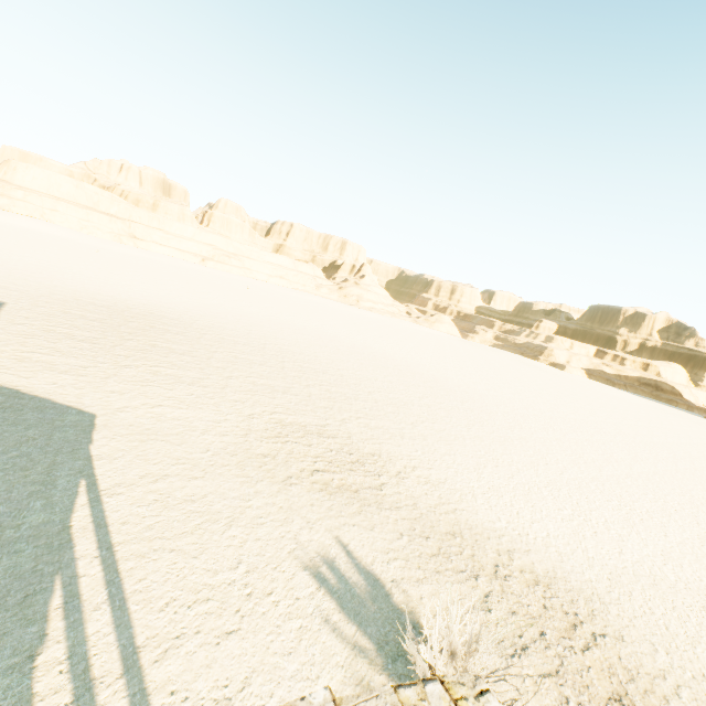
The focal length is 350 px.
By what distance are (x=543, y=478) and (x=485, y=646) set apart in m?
10.6

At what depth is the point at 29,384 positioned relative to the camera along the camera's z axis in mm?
9773

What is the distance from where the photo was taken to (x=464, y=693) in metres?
1.61

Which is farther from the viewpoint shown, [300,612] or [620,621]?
[620,621]

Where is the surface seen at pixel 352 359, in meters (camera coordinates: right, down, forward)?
(-0.04, 0.46, 26.59)

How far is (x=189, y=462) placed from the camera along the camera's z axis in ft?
27.6

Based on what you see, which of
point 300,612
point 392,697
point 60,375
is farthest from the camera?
point 60,375

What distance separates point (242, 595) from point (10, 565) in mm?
3229

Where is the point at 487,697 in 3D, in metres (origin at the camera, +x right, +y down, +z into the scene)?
(0.63, 1.61, 1.65)

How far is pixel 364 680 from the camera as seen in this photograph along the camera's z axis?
484 cm

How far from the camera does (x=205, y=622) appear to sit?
195 inches

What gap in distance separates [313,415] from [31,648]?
9.76 metres

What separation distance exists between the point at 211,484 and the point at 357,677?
4.69 m

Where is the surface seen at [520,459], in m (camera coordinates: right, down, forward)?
(7.33, 4.67, 15.48)

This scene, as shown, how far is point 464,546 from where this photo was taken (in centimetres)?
834

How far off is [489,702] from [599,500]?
15380 mm

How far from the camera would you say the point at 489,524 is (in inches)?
378

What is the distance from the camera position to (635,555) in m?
10.3

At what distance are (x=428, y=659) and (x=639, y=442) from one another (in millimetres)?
30725

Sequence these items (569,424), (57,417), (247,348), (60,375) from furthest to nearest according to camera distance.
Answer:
1. (569,424)
2. (247,348)
3. (60,375)
4. (57,417)

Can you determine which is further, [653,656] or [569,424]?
[569,424]

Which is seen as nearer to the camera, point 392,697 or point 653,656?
point 392,697

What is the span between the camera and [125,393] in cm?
1089
